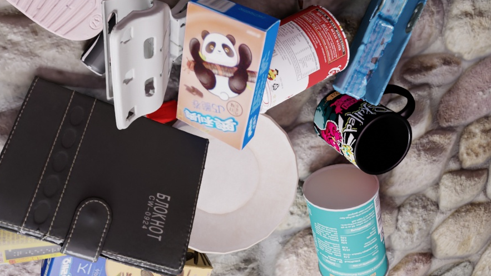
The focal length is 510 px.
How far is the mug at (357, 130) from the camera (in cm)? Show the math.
Endpoints: (314, 129), (412, 130)
Real size ≈ 12.6 cm
Size in pixels = sqrt((412 - 314)^2 + (130 - 129)^2) = 98 px
Depth = focal length * real size / size in pixels = 510 * 12.6 / 98 = 65.6 cm
